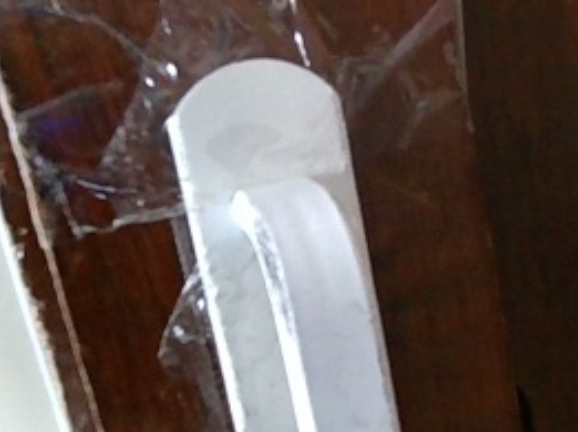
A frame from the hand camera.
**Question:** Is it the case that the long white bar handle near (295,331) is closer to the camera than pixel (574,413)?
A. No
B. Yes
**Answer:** B

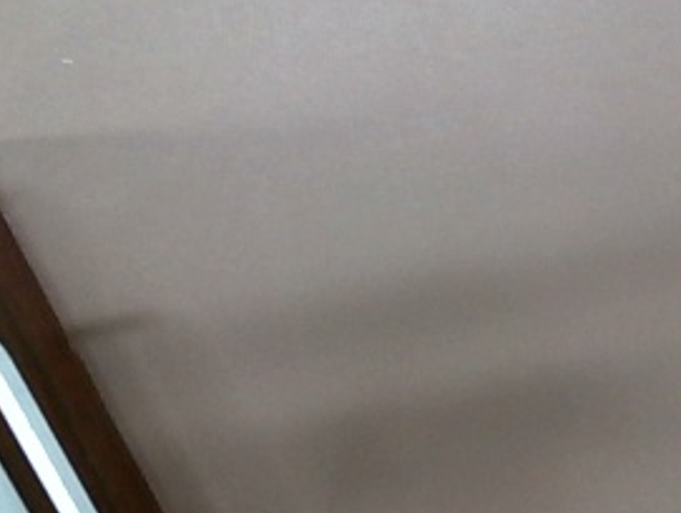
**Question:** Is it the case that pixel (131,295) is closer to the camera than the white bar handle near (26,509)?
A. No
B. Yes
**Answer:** A

